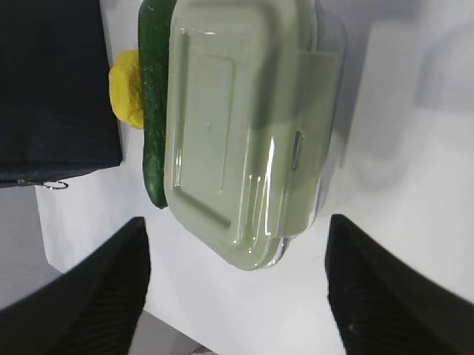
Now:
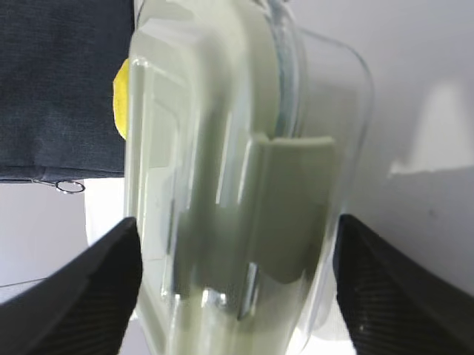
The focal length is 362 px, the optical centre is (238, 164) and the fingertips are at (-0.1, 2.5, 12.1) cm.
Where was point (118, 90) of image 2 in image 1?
[115, 80]
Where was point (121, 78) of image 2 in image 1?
[118, 69]
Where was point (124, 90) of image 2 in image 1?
[123, 78]
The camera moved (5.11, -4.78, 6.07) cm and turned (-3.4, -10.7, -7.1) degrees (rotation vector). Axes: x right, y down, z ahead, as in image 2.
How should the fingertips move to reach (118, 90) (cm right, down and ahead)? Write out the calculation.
Match in image 1: (115, 80)
Lens distortion: small
Corrected for the turn = (115, 80) rotated by (3.4, 10.7, 7.1) degrees = (197, 51)
Disparity in x = 197 − 118 = 79 px
Pixels from centre = 197 − 238 = -41 px
Depth = (focal length × move right − pixels from centre × move ahead) ÷ disparity = (362 × 5.11 − (-41) × 6.07) ÷ 79 = (1849.82 − (-248.87)) ÷ 79 = 2098.69 ÷ 79 = 26.6 cm
Right of the camera = (x − centre x) × depth ÷ focal length = (118 − 238) × 26.6 ÷ 362 = -8.8 cm
Down from the camera = (y − centre y) × depth ÷ focal length = (90 − 164) × 26.6 ÷ 362 = -5.4 cm
Offset = (right, down, depth) − fingertips = (-8.8, -5.4, 26.6) − (-0.1, 2.5, 12.1) = (-8.7, -7.9, 14.5) cm
If I closed now, would that point be between the fingertips? no
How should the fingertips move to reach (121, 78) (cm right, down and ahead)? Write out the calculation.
Match in image 1: (118, 69)
Lens distortion: small
Corrected for the turn = (118, 69) rotated by (3.4, 10.7, 7.1) degrees = (201, 40)
Disparity in x = 201 − 121 = 80 px
Pixels from centre = 201 − 238 = -37 px
Depth = (focal length × move right − pixels from centre × move ahead) ÷ disparity = (362 × 5.11 − (-37) × 6.07) ÷ 80 = (1849.82 − (-224.59)) ÷ 80 = 2074.41 ÷ 80 = 25.9 cm
Right of the camera = (x − centre x) × depth ÷ focal length = (121 − 238) × 25.9 ÷ 362 = -8.4 cm
Down from the camera = (y − centre y) × depth ÷ focal length = (78 − 164) × 25.9 ÷ 362 = -6.2 cm
Offset = (right, down, depth) − fingertips = (-8.4, -6.2, 25.9) − (-0.1, 2.5, 12.1) = (-8.3, -8.7, 13.8) cm
If I closed now, would that point be between the fingertips? no
